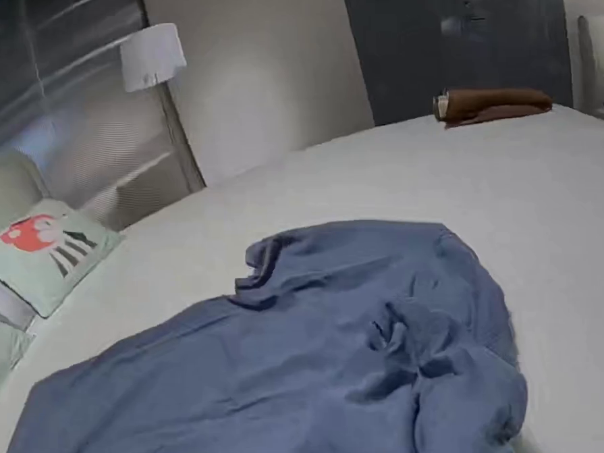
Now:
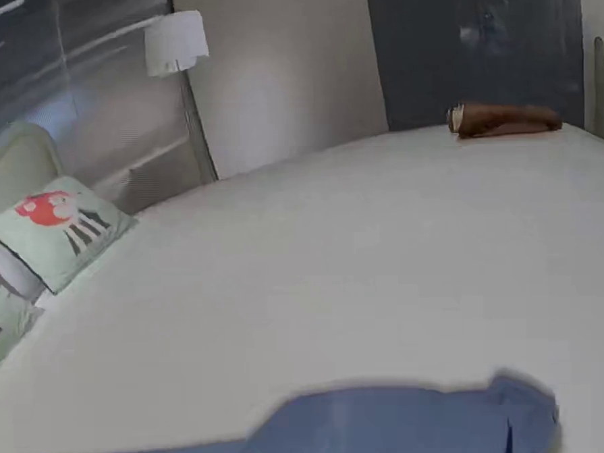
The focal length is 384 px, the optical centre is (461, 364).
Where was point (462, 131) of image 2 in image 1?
[448, 119]
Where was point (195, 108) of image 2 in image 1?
[178, 119]
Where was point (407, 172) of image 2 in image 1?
[393, 164]
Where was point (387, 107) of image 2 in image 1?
[371, 102]
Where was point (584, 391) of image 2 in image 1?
[600, 394]
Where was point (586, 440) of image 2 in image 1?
out of view
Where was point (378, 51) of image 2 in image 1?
[358, 47]
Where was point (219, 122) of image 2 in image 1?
[204, 132]
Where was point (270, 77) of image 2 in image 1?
[252, 82]
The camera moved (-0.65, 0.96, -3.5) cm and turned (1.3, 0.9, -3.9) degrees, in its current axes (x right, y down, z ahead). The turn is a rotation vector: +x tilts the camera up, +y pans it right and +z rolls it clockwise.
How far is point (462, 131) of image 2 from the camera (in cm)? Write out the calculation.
In image 1: (448, 119)
Lens distortion: too large to triangulate
Depth by eye ≈ 84.6 cm
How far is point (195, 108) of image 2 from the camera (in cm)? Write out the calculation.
In image 1: (178, 119)
Lens distortion: too large to triangulate
Depth by eye ≈ 190.8 cm
